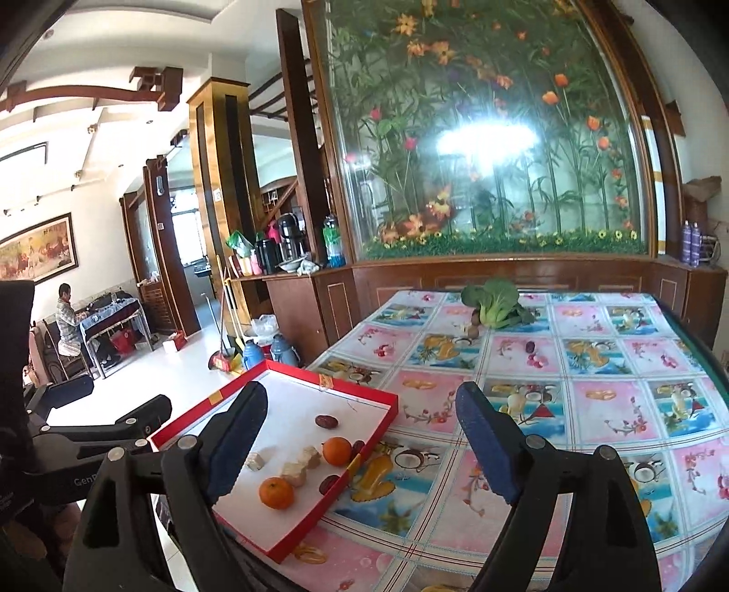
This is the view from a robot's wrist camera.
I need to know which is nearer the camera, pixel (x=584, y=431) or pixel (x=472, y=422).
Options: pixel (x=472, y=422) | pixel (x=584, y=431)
pixel (x=472, y=422)
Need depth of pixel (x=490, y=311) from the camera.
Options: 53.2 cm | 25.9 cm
53.2 cm
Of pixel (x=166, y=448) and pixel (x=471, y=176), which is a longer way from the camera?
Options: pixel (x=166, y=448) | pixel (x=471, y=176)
pixel (x=471, y=176)
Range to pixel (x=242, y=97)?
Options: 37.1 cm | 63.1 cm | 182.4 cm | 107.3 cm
182.4 cm
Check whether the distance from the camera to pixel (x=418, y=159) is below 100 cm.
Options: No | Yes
No
